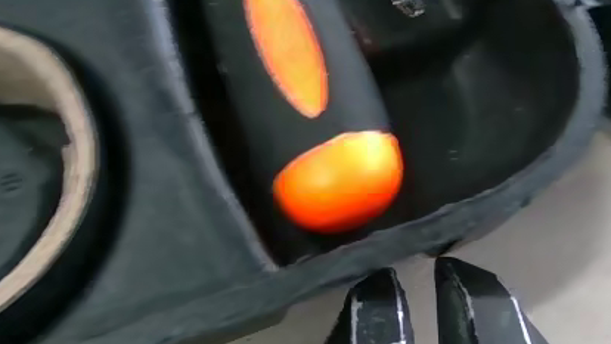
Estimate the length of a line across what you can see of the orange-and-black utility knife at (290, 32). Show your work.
Physical span ≈ 2.3 cm
Endpoints: (217, 61), (341, 14)
Apparent span = sqrt((341 - 217)^2 + (61 - 14)^2) = 133 px
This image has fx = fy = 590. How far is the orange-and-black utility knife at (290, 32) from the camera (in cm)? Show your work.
Depth = focal length * physical span / apparent span = 590 * 2.3 / 133 = 10.2 cm
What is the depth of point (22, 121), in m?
0.10
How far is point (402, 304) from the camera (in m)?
0.08
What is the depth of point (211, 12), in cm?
10.4
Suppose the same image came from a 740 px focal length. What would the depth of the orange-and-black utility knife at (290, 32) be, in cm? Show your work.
Depth = focal length * physical span / apparent span = 740 * 2.3 / 133 = 12.8 cm
